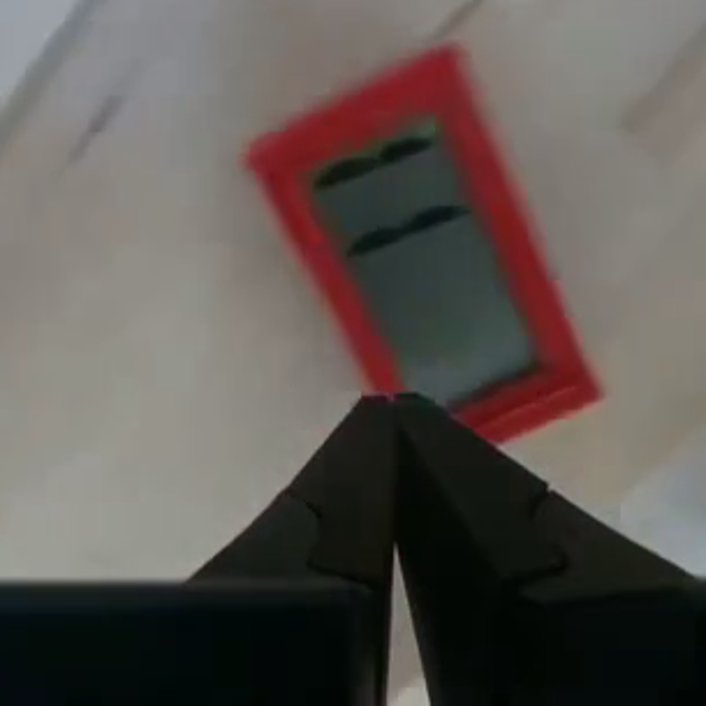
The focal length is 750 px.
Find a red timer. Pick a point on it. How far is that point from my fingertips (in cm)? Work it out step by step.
Where the fingertips would meet: pixel (398, 427), depth ≈ 11.0 cm
Red timer: pixel (383, 177), depth ≈ 12.4 cm
Forward = object depth - fingertip depth = 12.4 - 11.0 = 1.4 cm
Right of the fingertips ≈ -0.1 cm
Down from the fingertips ≈ -3.9 cm
Total distance = sqrt(forward^2 + right^2 + down^2) = sqrt(1.4^2 + (-0.1)^2 + (-3.9)^2) = 4.1 cm
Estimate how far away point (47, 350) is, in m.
0.129
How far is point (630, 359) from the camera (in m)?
0.137
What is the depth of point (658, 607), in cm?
3.8
